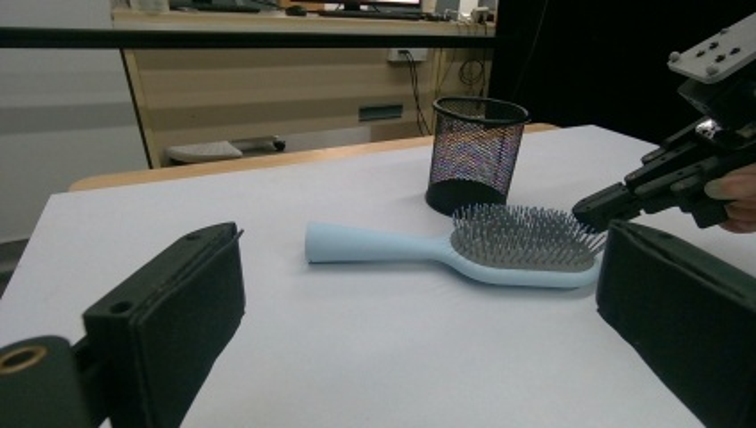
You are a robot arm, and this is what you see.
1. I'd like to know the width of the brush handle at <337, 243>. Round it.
2 centimeters.
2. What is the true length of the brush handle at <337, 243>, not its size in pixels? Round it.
10 centimeters.
